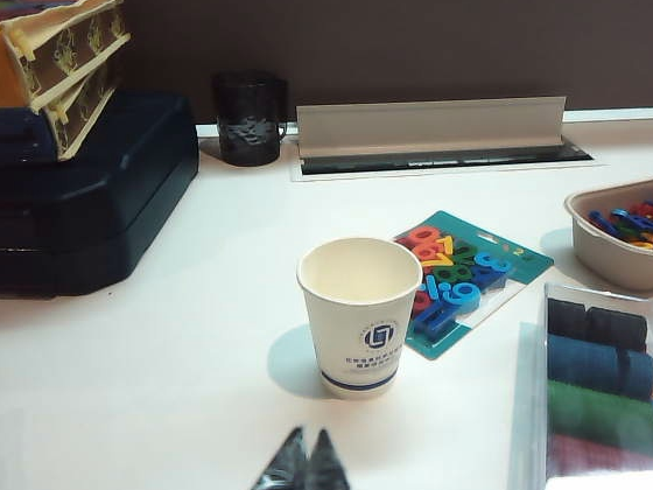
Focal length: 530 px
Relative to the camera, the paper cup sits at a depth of 29.2cm.
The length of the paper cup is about 9.8cm.
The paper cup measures 6.3cm across.
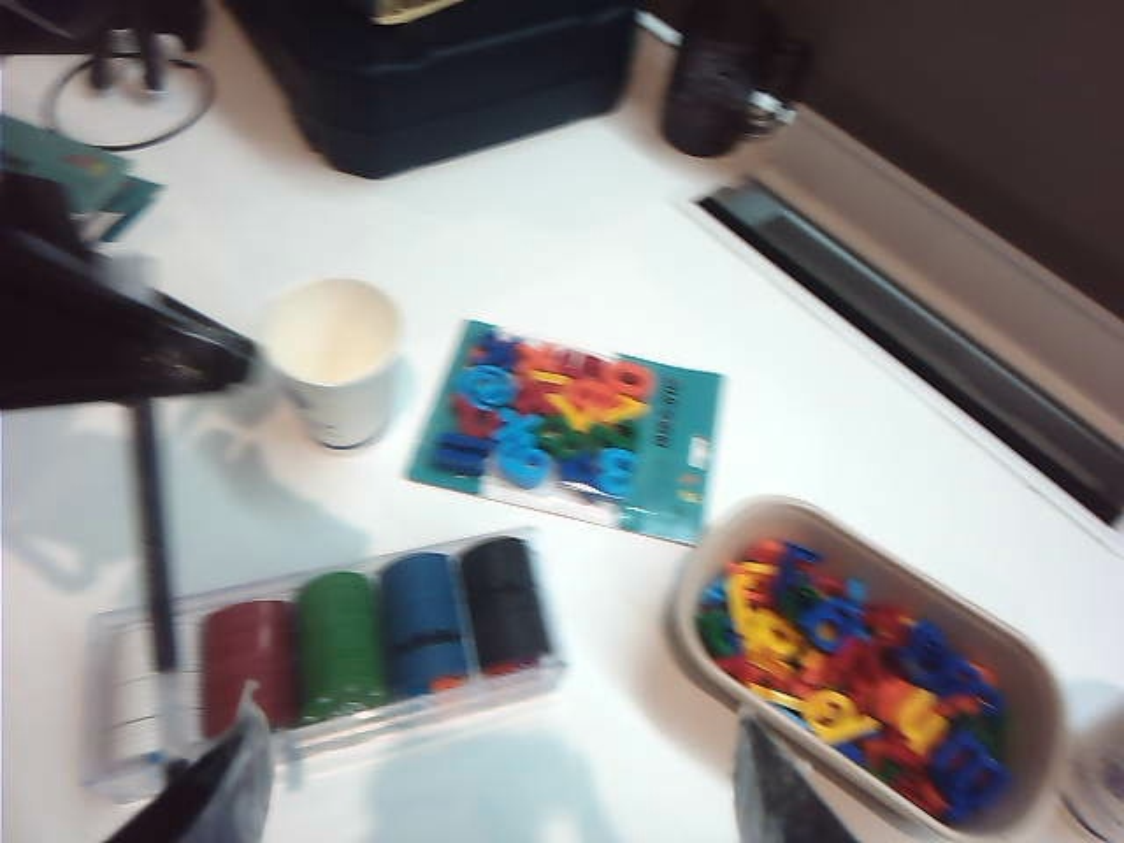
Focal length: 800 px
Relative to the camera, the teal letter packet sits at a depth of 48.4cm.
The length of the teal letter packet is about 17.4cm.
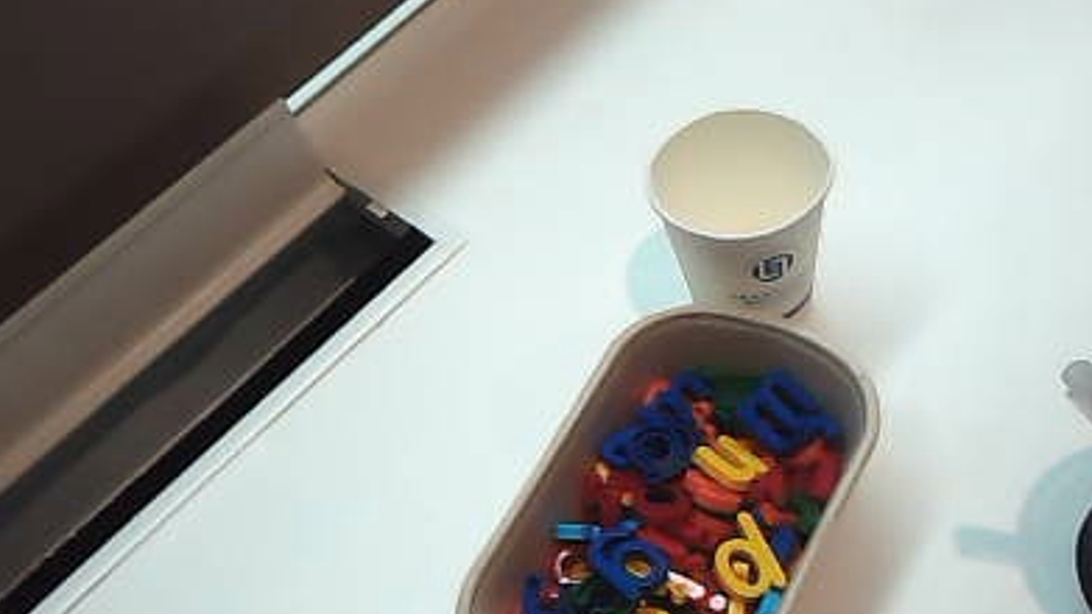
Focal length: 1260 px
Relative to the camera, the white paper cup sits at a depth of 53.4cm.
